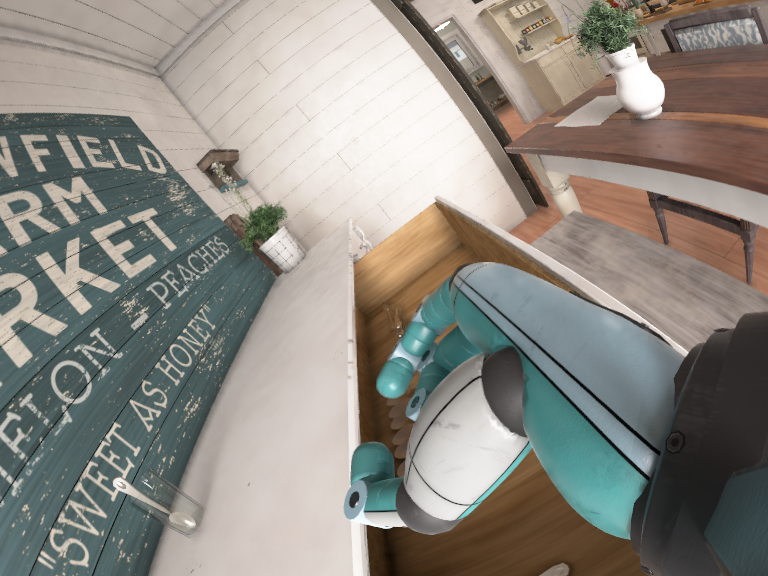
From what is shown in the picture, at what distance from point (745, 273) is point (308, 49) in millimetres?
2768

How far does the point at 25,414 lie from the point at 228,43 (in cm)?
248.4

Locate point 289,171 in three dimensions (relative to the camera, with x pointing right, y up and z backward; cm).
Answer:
(-65.6, 80.9, -219.7)

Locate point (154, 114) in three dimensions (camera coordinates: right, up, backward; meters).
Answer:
(-1.312, 0.992, -1.447)

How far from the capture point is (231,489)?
38.0 cm

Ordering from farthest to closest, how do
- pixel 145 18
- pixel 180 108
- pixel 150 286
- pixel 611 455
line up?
1. pixel 180 108
2. pixel 145 18
3. pixel 150 286
4. pixel 611 455

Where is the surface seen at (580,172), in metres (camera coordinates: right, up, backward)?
(0.723, 0.425, -1.053)

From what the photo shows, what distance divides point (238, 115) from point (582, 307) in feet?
8.22

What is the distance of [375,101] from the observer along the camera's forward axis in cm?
206.6

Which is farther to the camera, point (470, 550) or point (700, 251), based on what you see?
point (700, 251)

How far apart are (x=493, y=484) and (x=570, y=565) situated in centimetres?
32.7

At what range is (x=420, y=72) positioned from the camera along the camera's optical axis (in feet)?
6.58

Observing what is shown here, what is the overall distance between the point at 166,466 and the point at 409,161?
2223mm

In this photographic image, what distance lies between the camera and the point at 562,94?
390.1cm

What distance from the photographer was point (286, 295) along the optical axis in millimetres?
1069

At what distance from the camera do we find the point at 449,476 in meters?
0.09

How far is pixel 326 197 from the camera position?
7.529 ft

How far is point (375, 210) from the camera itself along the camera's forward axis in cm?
236.4

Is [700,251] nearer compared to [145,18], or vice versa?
[700,251]

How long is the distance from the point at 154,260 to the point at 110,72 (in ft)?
4.74

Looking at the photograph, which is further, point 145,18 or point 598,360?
point 145,18

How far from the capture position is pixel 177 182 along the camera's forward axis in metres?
1.23

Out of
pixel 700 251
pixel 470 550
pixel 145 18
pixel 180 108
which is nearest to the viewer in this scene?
pixel 470 550
